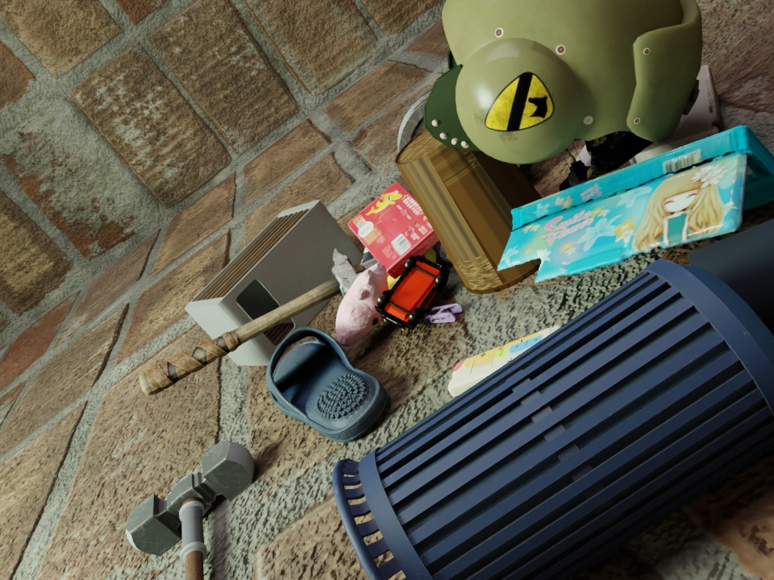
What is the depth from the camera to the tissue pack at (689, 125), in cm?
79.9
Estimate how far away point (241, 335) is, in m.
0.930
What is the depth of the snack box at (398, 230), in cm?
93.9
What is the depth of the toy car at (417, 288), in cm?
85.4
